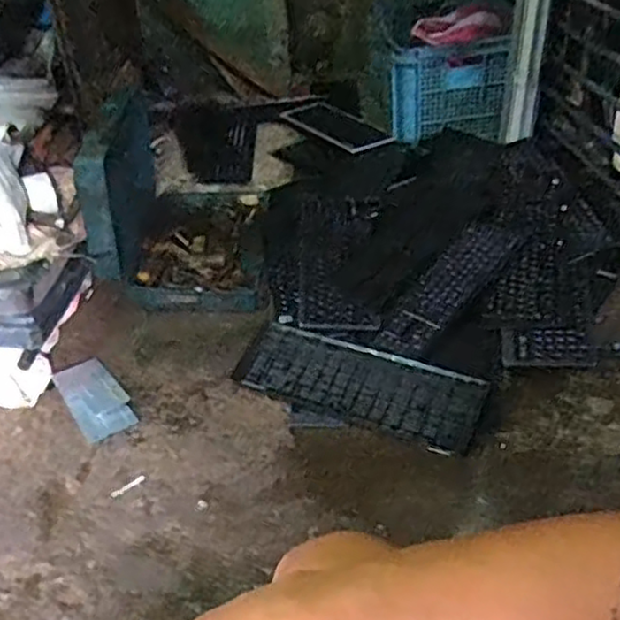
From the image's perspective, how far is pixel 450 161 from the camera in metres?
1.735

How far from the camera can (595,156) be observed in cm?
165.2

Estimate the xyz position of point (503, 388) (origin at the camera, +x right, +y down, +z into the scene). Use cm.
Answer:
(33.5, 14.1, 123.8)

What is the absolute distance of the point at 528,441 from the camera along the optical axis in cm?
114.9

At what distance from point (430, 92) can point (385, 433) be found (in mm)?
1130

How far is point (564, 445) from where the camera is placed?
1142 mm

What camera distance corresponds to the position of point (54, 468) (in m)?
1.163

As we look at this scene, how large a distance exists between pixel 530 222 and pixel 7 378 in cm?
109.3

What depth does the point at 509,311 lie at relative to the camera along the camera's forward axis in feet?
4.705

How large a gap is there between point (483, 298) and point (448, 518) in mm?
539

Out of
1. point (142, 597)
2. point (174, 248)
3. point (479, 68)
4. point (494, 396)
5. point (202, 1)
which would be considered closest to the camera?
point (142, 597)

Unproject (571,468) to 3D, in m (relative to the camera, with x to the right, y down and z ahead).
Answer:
(0.402, 0.248, 1.095)

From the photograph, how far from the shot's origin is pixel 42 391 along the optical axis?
1.296 meters

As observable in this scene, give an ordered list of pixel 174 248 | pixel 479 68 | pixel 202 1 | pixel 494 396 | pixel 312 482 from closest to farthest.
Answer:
pixel 312 482 → pixel 494 396 → pixel 174 248 → pixel 479 68 → pixel 202 1

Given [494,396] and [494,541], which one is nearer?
[494,541]

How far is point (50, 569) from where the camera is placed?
99.2 centimetres

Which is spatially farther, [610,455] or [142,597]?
[610,455]

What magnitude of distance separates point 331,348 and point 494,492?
15.71 inches

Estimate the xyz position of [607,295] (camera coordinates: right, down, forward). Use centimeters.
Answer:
(60.1, -2.4, 146.3)

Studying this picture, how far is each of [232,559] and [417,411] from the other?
0.410 metres

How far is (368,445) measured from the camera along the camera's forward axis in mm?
1161

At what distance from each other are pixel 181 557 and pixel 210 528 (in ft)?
0.211
